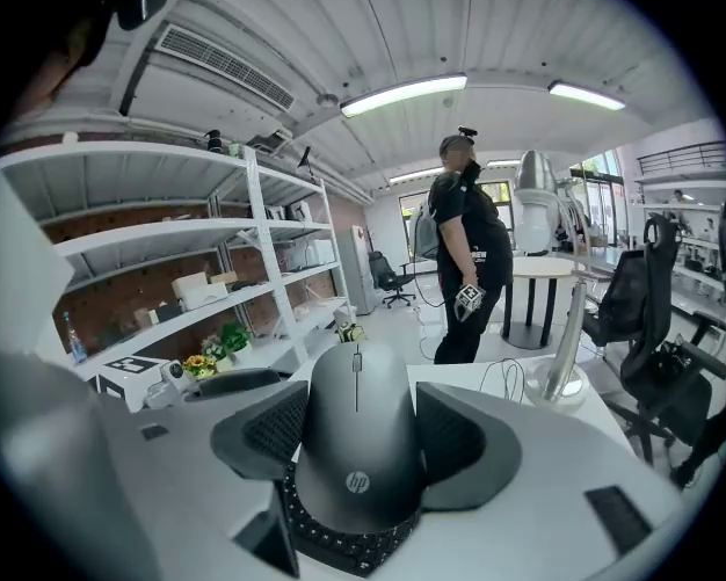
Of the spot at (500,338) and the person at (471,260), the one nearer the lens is the person at (471,260).
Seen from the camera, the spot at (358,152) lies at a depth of 2.82 metres.
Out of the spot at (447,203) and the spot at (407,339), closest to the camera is the spot at (447,203).
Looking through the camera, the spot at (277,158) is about 1.78 metres away.
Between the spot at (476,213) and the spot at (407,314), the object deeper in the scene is the spot at (407,314).
